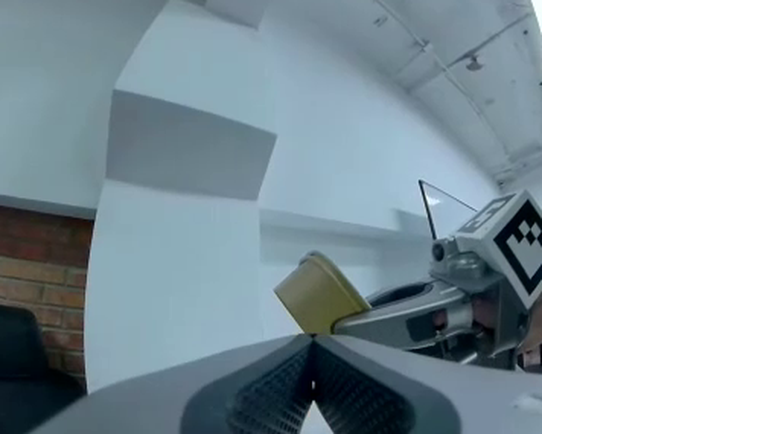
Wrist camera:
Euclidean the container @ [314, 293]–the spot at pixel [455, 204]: 149.3 cm
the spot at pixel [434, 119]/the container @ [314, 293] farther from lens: The spot at pixel [434, 119]
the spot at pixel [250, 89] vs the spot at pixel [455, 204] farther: The spot at pixel [455, 204]
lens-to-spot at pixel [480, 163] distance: 288.4 cm
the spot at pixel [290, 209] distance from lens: 75.6 cm
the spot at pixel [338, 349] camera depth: 8.8 cm
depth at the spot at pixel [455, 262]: 14.3 cm
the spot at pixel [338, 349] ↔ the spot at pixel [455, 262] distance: 13.0 cm
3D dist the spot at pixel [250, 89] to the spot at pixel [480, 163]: 427.7 cm
